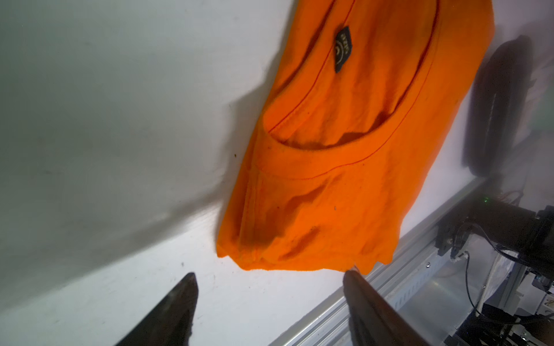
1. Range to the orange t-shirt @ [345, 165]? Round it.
14 centimeters
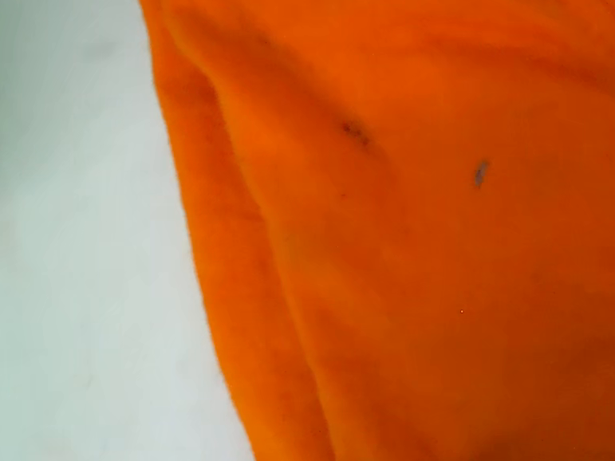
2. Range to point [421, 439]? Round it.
9 centimeters
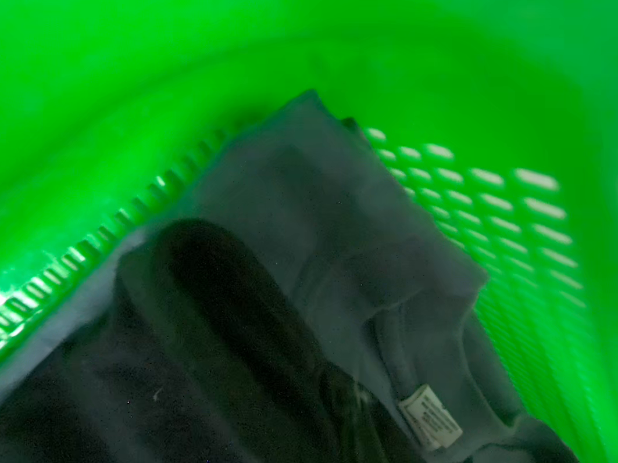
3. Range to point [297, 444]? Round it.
8 centimeters
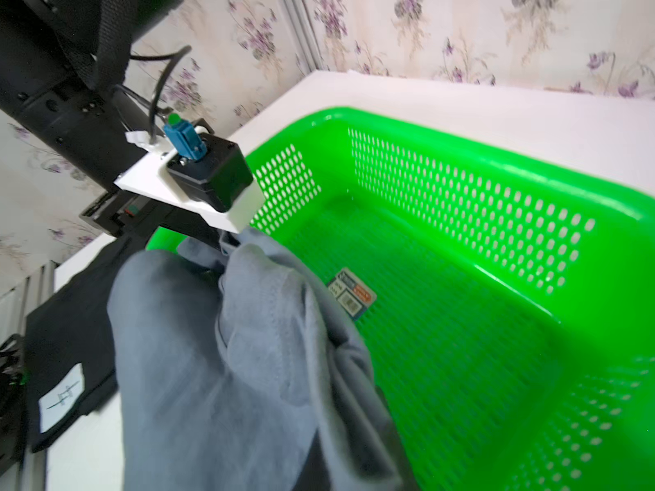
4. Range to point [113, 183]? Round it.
20 centimeters
